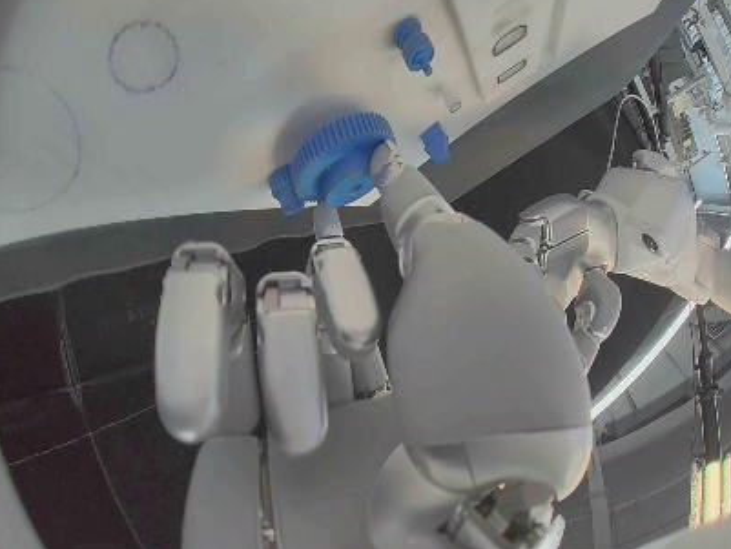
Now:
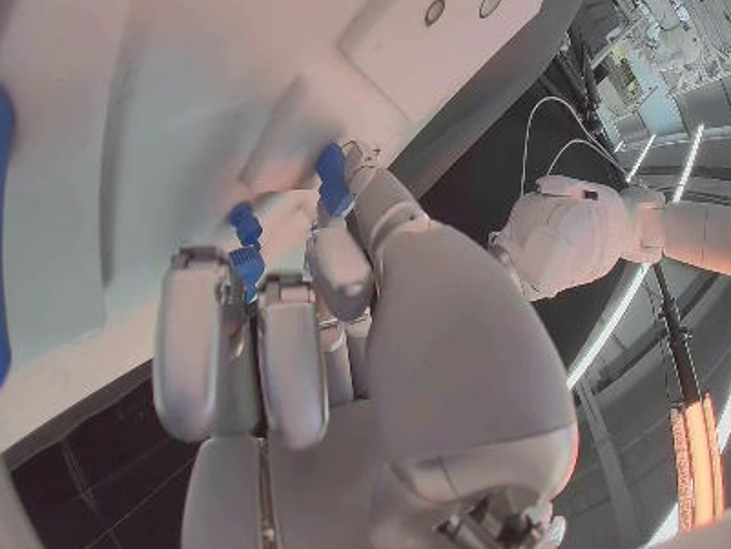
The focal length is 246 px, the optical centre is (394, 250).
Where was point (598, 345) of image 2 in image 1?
[611, 397]
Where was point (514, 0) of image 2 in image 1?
out of view
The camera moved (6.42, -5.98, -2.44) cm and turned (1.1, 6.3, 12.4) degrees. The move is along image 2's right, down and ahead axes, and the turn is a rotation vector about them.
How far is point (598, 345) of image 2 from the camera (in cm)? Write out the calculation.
Same point in image 1: (611, 397)
Lens distortion: too large to triangulate
Depth ≈ 185.2 cm
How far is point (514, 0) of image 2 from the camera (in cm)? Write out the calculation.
Same point in image 1: out of view, so can't triangulate
Depth ≈ 12.5 cm
